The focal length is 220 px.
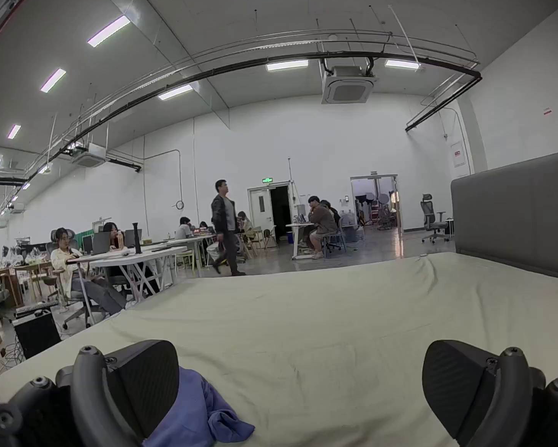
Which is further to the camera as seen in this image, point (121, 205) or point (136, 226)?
point (121, 205)

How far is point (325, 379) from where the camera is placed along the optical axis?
364mm

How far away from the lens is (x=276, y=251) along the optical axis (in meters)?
6.023

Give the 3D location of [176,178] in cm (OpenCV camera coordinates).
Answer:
(-386.9, -170.8, 762.2)

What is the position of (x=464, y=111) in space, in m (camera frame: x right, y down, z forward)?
(6.317, -4.080, 5.089)

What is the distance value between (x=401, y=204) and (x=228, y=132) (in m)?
6.648

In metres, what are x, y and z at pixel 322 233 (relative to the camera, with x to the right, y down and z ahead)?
(0.872, 0.195, 4.259)

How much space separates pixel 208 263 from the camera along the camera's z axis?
5.060 metres

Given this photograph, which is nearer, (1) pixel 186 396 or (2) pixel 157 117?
(1) pixel 186 396

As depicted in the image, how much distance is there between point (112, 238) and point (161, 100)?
584.2 centimetres

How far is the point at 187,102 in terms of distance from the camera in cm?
644.3

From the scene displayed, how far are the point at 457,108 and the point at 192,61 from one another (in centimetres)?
843.6

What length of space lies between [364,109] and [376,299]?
26.314ft

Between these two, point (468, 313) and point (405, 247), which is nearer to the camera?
point (468, 313)

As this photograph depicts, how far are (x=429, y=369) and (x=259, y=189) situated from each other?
7.371 meters

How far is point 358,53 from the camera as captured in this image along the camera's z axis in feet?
9.672

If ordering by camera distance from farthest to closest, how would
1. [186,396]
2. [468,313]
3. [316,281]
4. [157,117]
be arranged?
[157,117] → [316,281] → [468,313] → [186,396]

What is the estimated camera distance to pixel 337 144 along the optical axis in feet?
22.904

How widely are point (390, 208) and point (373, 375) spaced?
7.795 m

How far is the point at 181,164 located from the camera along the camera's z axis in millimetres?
7601

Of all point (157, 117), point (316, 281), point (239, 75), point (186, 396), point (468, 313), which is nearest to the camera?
point (186, 396)

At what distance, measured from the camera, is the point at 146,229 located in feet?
25.545

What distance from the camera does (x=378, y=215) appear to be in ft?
23.718
